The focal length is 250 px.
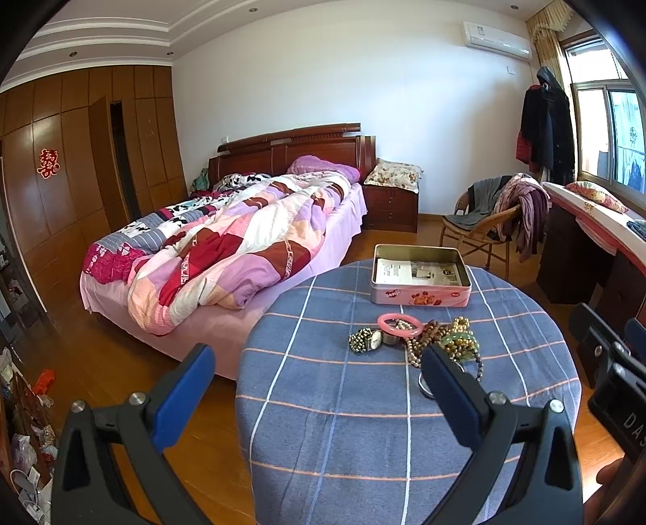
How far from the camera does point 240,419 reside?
0.889 ft

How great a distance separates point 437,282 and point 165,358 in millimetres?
1335

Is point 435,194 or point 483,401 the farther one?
point 435,194

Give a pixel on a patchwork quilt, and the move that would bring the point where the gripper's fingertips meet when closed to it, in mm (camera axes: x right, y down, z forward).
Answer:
(226, 242), offset (-364, -167, 835)

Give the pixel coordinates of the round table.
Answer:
(363,444)

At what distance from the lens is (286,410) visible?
278mm

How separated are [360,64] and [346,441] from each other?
288.7cm

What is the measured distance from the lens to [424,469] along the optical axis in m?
0.185

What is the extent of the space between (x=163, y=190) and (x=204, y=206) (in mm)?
1985

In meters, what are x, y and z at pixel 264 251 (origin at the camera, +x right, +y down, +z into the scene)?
(-0.174, -0.080, 0.830)

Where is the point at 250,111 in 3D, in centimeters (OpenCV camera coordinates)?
(-78.5, -196.8, 243.0)

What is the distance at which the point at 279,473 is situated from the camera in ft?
0.663

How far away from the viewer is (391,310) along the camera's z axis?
1.445 feet

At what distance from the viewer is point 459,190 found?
215.6cm

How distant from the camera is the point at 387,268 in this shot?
0.550 metres

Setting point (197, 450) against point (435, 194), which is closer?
point (197, 450)

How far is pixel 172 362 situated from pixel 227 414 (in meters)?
0.479

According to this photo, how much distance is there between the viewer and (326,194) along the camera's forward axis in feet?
4.739

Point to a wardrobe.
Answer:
(61, 181)
